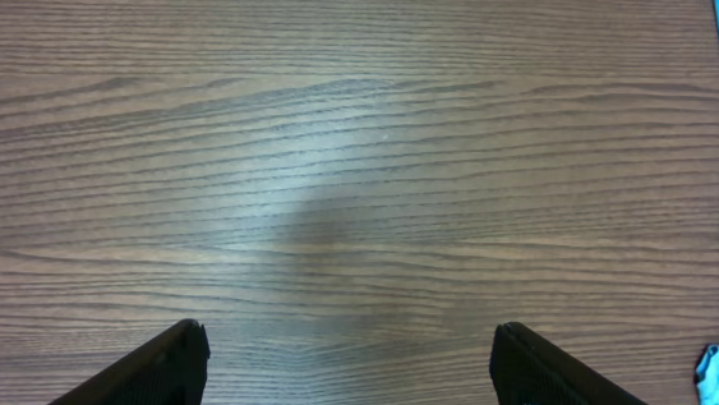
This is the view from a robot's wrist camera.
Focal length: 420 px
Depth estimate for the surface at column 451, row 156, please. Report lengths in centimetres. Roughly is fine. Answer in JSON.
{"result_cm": 31}
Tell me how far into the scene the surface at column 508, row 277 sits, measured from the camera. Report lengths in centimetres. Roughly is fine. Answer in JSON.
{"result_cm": 32}
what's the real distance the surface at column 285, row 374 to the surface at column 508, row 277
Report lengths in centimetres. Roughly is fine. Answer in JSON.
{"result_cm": 18}
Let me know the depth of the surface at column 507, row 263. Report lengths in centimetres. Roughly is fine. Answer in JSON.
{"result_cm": 31}
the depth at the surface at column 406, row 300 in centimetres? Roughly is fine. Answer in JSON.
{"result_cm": 31}
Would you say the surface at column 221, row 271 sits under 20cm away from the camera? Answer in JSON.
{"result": false}
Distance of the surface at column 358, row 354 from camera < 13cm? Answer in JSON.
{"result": false}
